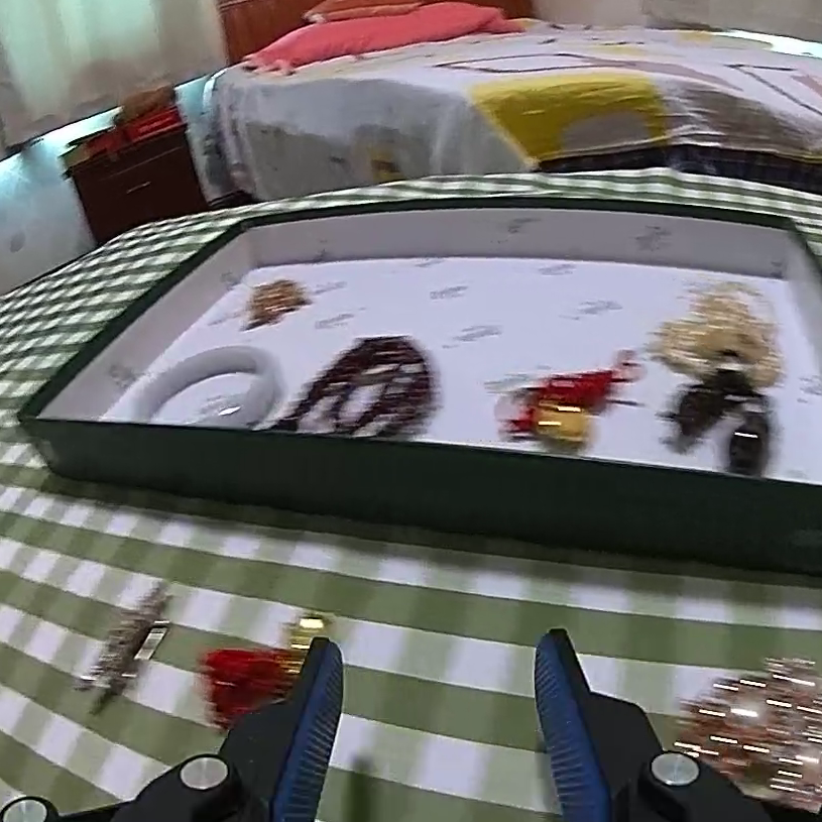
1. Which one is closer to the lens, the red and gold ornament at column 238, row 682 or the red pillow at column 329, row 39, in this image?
the red and gold ornament
